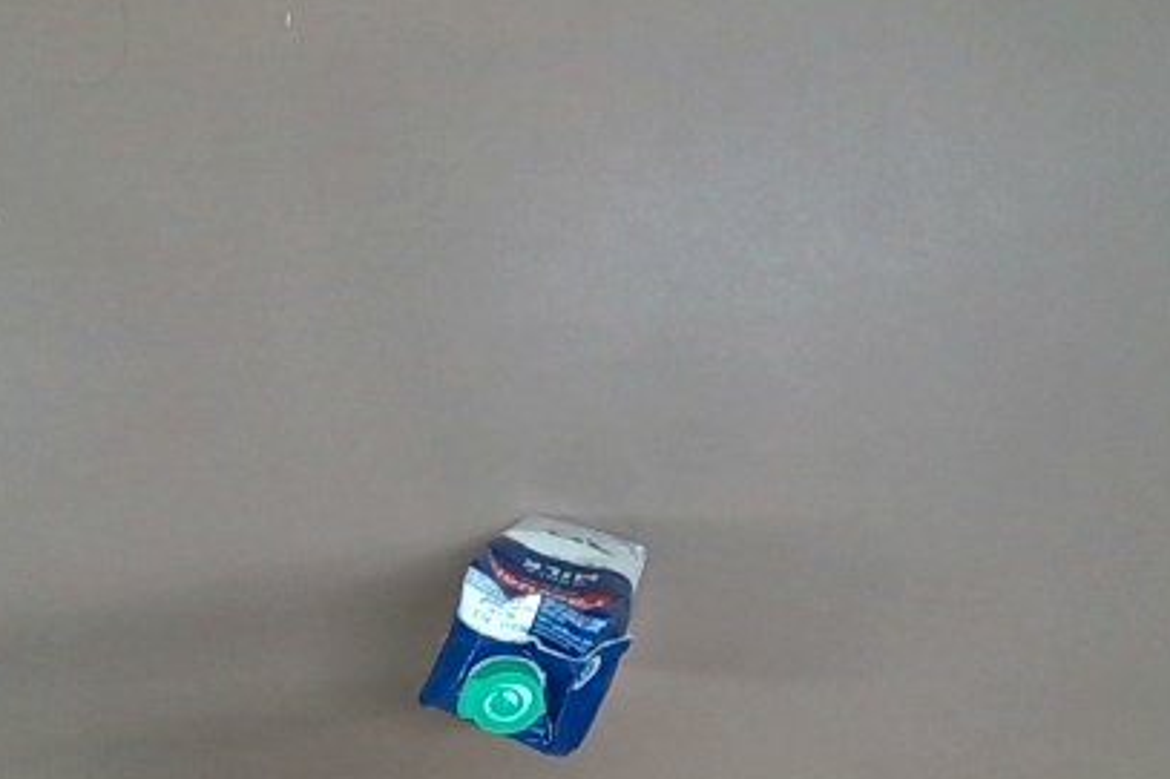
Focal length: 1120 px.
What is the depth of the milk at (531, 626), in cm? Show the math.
Real size ≈ 7.5 cm
Endpoints: (457, 598), (621, 660)
Size in pixels = √((621 - 457)² + (660 - 598)²) = 175 px
Depth = focal length · real size / size in pixels = 1120 · 7.5 / 175 = 48.0 cm
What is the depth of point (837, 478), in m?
0.64
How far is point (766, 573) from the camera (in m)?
0.64
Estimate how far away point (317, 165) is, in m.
0.63
